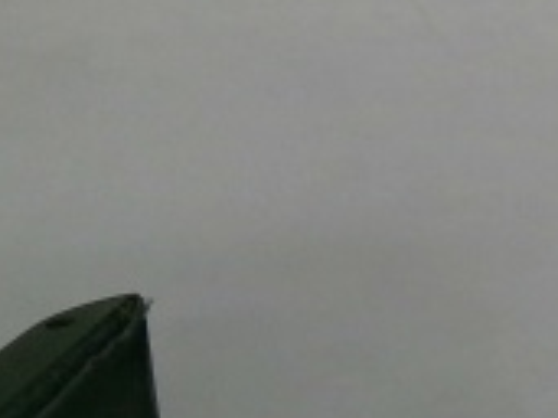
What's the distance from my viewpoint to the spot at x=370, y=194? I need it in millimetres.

179

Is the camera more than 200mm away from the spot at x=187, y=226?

No

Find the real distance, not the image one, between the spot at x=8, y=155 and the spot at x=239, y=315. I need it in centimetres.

7.4

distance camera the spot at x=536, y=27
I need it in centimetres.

24.3

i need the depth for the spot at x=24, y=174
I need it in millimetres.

182

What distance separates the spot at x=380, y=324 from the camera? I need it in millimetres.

150

